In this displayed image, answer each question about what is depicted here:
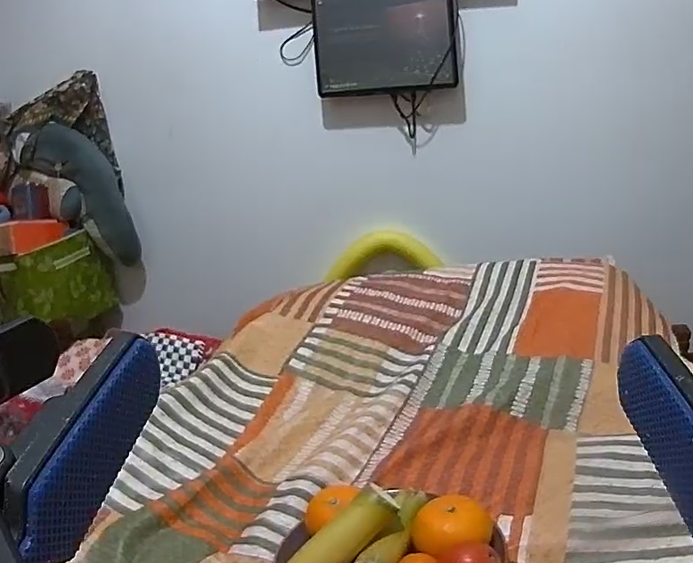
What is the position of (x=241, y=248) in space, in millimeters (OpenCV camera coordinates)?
(-333, -101, 1736)

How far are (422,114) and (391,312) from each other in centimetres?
82.6

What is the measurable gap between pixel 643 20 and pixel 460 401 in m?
1.23

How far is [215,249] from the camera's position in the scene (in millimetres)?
1762

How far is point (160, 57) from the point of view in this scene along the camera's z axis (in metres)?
1.59

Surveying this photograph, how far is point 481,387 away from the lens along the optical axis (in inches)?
26.45

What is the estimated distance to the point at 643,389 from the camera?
100 mm

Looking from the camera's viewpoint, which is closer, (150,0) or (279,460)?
(279,460)

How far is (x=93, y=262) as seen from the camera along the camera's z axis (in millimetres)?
1710

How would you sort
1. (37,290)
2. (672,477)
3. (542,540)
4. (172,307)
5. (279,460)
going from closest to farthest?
(672,477), (542,540), (279,460), (37,290), (172,307)

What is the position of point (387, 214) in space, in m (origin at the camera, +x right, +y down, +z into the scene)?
(0.120, -0.195, 1.591)

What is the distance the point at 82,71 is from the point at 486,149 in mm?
1355

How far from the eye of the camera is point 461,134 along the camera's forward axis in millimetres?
1464

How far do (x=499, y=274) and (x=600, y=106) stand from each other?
77.4 centimetres

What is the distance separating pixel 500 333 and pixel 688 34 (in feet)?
3.69

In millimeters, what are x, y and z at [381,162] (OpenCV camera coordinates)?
(99, -338, 1544)

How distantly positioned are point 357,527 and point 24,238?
145.8 cm

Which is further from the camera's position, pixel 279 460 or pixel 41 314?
pixel 41 314

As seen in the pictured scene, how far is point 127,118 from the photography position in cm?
168.4

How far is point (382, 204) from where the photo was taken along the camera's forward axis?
1.58 metres

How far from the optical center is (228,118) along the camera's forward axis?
1606 millimetres

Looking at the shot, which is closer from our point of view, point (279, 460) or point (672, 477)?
point (672, 477)

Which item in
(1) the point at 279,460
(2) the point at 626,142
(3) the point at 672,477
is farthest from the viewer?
(2) the point at 626,142
